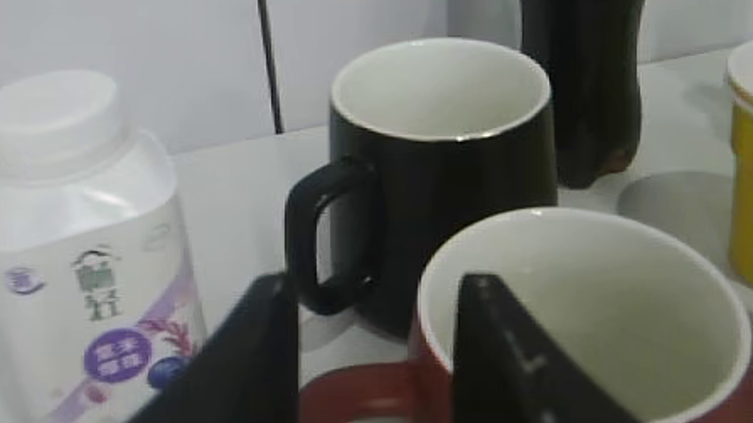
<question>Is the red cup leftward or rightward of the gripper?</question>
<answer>right</answer>
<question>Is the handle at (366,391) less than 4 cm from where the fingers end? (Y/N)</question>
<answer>N</answer>
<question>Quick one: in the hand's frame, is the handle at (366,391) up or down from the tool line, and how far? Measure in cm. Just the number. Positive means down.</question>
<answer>6.1</answer>
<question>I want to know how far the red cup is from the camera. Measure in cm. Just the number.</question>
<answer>22.0</answer>
